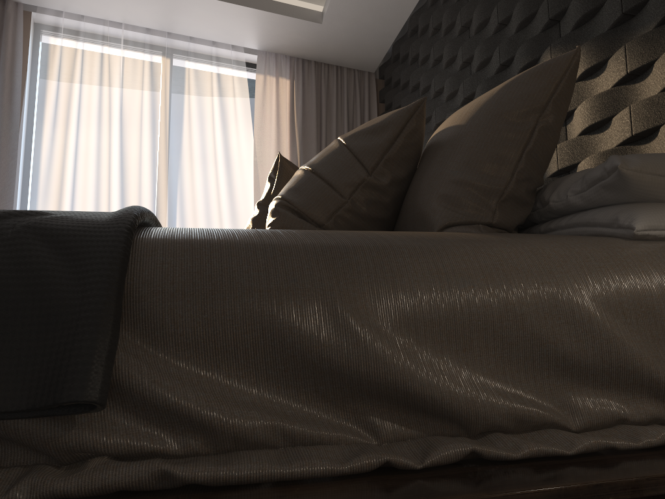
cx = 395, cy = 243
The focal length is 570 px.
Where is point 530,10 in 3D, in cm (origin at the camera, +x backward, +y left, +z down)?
(-235, -56, -96)

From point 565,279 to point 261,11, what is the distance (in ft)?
11.4

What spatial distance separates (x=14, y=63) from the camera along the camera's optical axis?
140 inches

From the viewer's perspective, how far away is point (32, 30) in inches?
148

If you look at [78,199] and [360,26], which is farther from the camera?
[360,26]

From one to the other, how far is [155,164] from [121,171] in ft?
0.70

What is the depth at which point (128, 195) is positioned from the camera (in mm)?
3731

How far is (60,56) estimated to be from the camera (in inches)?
145

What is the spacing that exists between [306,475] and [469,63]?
269 cm

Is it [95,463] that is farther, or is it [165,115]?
[165,115]

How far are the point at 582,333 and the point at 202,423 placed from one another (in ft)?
1.76

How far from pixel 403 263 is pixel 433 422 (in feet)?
0.73

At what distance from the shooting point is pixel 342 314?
75cm

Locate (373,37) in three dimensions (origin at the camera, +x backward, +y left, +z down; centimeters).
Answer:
(-412, 16, -149)

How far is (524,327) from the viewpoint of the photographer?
2.72 feet

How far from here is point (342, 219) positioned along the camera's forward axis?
1466 mm

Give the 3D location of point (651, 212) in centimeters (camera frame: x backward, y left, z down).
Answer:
(-106, -48, -6)

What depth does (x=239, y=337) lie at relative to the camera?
0.72m

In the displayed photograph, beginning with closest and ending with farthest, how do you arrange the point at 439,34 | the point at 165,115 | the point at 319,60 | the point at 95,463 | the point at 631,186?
the point at 95,463 < the point at 631,186 < the point at 439,34 < the point at 165,115 < the point at 319,60

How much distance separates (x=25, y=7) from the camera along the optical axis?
146 inches

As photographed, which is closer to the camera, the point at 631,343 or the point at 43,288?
the point at 43,288

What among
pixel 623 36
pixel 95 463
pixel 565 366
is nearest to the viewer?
pixel 95 463

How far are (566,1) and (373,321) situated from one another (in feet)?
5.94
